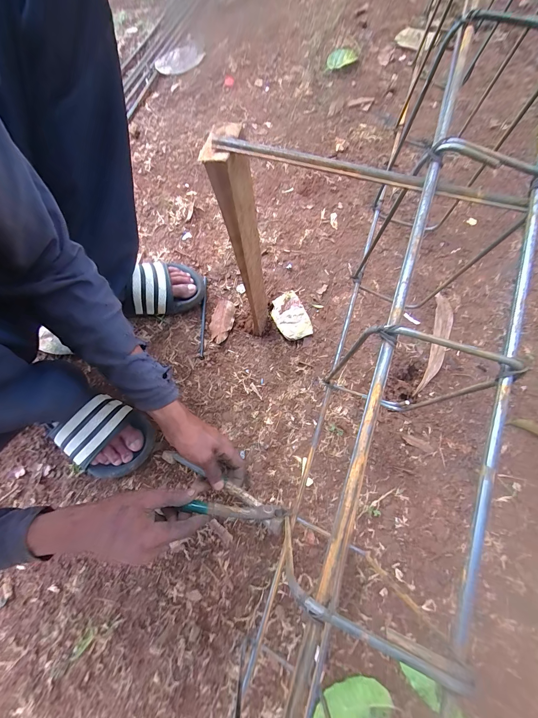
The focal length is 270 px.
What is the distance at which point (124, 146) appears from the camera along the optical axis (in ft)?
1.16

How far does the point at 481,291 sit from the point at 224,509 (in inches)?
26.10

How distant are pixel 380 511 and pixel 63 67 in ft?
2.32

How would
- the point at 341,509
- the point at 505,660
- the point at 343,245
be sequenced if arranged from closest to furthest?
the point at 341,509 < the point at 505,660 < the point at 343,245

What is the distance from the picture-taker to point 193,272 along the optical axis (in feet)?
1.94

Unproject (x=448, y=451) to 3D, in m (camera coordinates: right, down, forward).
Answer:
(0.325, 0.167, 0.492)

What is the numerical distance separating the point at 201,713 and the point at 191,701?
0.061ft

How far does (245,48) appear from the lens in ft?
2.82

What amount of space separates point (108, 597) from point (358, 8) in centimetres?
178.5

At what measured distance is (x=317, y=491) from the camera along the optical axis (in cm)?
46.4

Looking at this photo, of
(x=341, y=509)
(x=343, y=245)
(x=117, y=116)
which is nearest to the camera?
(x=341, y=509)

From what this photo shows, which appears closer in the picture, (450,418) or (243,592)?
(243,592)

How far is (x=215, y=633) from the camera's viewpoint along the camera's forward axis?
0.41 meters

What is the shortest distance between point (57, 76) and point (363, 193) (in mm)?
627

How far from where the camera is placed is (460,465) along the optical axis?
19.00 inches

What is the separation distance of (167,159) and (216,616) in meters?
0.99

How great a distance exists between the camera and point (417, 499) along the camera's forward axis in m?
0.47

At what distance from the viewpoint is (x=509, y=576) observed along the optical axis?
1.417 ft

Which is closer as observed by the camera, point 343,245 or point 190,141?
point 343,245

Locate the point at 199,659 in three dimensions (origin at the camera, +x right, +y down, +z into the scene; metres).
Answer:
(-0.101, 0.437, 0.396)

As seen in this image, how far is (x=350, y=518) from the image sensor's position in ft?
0.58

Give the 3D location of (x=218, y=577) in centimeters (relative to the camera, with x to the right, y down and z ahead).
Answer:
(-7.9, 34.2, 42.7)

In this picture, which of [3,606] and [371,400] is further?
[3,606]
